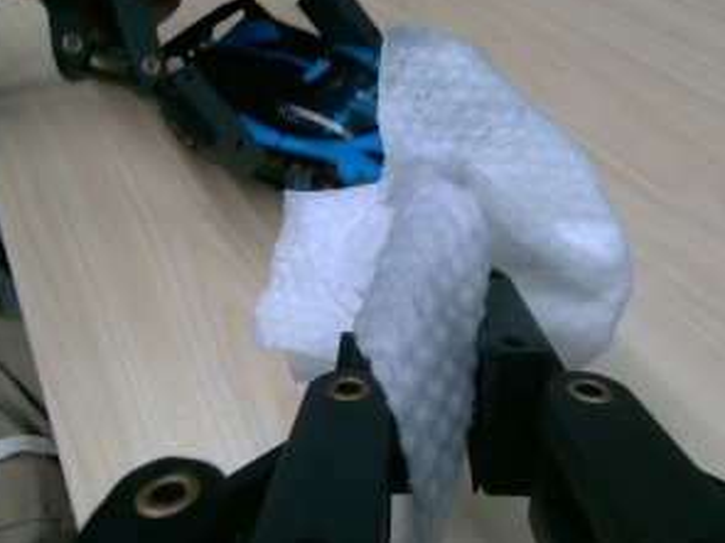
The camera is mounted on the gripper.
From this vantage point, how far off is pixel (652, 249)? around 0.185m
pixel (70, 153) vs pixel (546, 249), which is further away pixel (70, 153)
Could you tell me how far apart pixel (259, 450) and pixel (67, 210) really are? around 0.152m
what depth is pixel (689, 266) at around 0.179m
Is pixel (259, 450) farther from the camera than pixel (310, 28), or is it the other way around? pixel (310, 28)
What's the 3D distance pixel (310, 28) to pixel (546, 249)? around 0.262m
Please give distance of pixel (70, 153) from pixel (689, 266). around 0.279m
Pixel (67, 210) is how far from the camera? around 0.244m
